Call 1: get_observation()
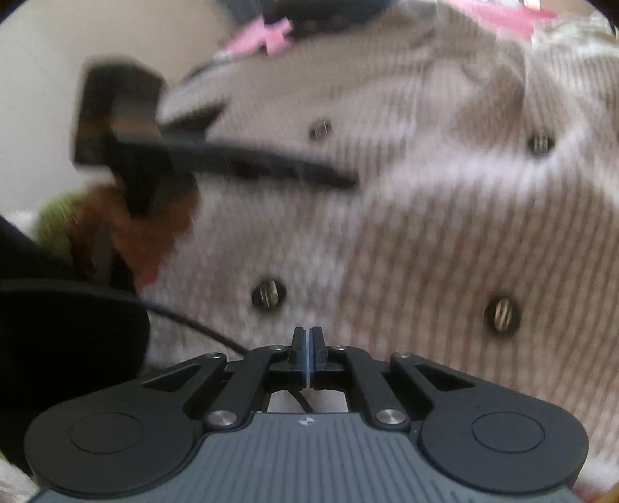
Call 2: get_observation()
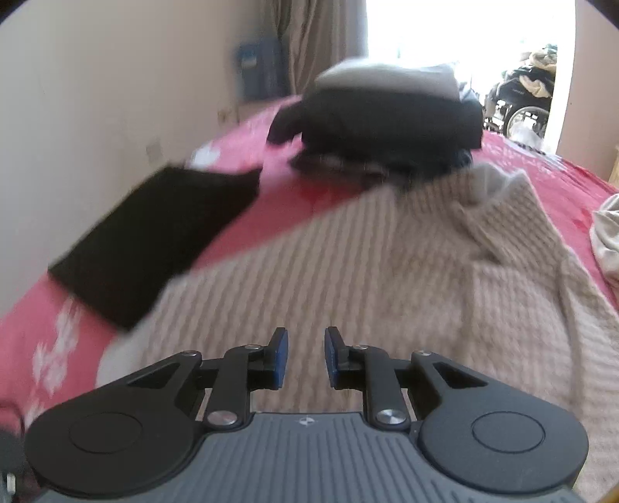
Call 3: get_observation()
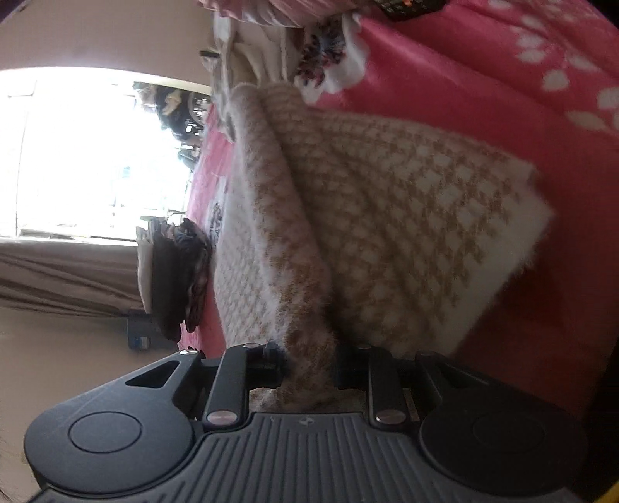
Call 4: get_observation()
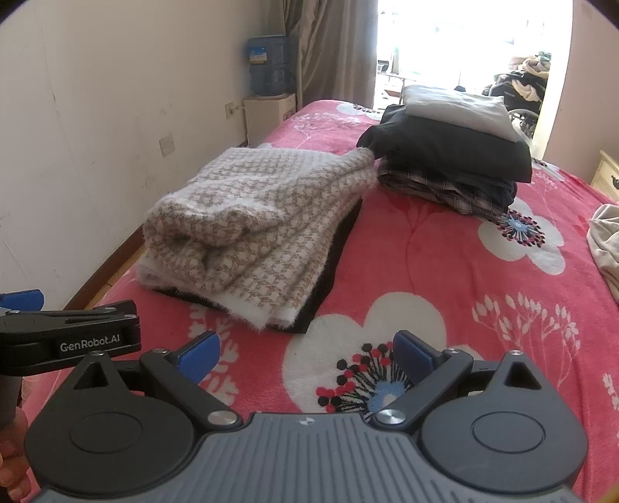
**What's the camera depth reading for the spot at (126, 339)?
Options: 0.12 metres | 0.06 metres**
0.12 metres

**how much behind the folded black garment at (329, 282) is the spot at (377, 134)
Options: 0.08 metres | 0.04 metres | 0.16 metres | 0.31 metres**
0.08 metres

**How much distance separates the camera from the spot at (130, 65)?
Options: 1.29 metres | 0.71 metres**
0.71 metres

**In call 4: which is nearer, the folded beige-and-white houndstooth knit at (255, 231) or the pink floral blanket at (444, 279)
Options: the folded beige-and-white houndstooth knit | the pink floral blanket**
the folded beige-and-white houndstooth knit

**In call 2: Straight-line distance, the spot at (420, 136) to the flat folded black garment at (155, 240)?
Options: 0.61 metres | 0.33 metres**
0.33 metres

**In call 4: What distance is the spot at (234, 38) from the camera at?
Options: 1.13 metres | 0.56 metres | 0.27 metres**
1.13 metres

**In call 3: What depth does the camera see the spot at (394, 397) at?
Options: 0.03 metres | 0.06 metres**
0.06 metres

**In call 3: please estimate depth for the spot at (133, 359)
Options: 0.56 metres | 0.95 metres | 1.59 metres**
1.59 metres

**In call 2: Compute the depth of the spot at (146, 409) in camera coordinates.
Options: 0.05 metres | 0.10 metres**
0.05 metres

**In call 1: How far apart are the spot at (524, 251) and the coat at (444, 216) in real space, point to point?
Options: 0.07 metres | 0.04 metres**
0.07 metres

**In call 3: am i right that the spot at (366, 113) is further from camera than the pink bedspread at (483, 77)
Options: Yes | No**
Yes

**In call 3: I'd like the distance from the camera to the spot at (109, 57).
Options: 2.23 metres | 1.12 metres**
1.12 metres

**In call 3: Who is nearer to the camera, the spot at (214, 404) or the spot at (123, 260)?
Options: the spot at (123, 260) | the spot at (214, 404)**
the spot at (214, 404)

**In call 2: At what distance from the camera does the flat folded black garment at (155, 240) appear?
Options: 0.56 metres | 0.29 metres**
0.29 metres

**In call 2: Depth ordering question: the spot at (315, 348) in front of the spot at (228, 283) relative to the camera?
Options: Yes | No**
Yes

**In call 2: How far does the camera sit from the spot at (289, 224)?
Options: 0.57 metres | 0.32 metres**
0.32 metres

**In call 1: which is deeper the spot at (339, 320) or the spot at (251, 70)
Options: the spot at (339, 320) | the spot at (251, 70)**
the spot at (251, 70)

